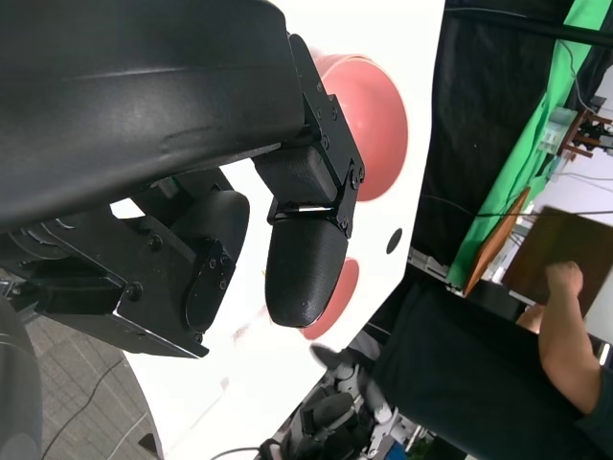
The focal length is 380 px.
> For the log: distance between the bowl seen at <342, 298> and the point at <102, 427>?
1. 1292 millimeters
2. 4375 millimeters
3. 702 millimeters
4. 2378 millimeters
1. 1292 millimeters
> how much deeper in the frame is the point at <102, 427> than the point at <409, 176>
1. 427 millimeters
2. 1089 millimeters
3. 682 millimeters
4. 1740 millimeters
3. 682 millimeters
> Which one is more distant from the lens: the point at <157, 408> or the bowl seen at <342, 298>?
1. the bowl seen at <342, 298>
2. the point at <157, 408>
1. the bowl seen at <342, 298>
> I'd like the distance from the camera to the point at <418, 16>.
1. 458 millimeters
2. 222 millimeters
1. 458 millimeters
